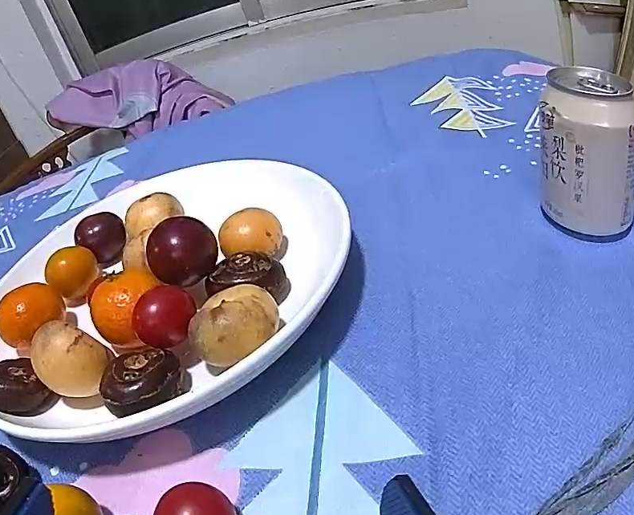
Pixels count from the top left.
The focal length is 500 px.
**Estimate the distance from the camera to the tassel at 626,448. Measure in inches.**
6.4 inches

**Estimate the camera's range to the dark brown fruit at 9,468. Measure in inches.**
7.3 inches

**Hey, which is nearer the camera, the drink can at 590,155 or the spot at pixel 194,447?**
the spot at pixel 194,447

